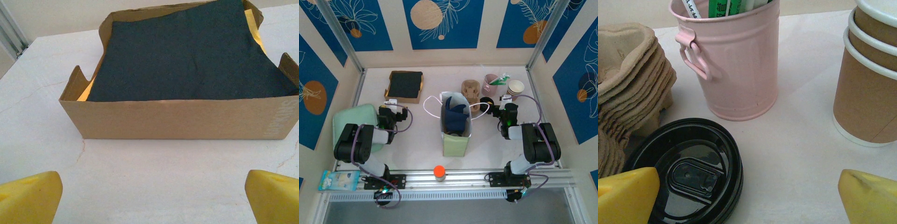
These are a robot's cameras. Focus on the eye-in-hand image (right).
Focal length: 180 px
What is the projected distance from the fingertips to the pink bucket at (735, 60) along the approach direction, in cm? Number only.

8

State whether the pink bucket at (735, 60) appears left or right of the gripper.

left

